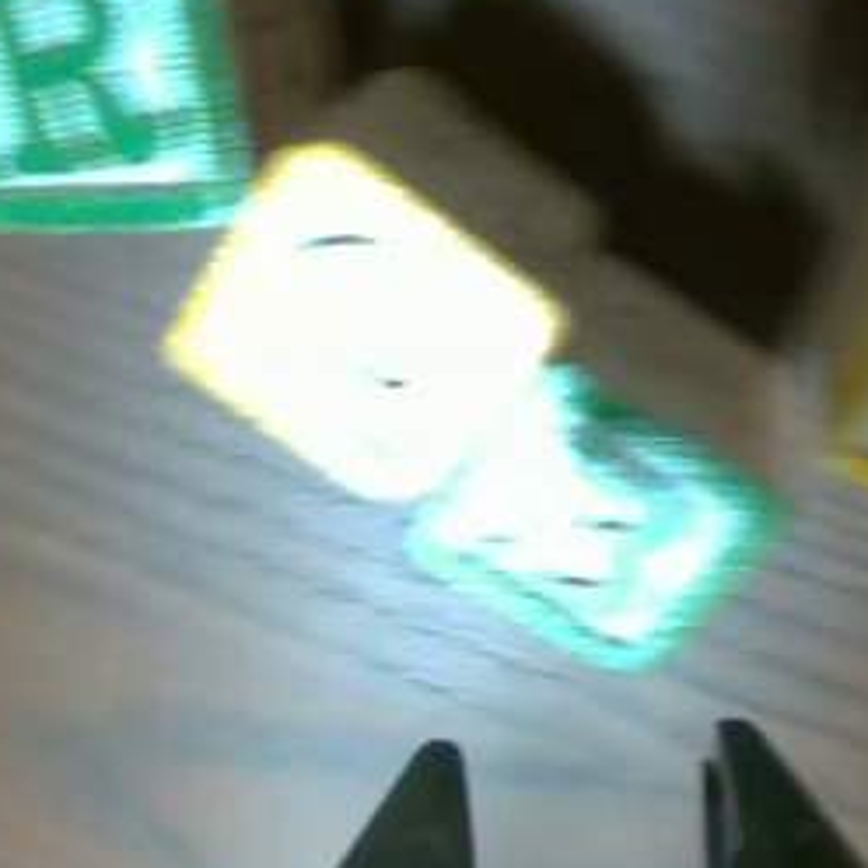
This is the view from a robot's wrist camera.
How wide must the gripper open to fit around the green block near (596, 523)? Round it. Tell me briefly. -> To grasp the green block near (596, 523), the gripper must open about 3 cm.
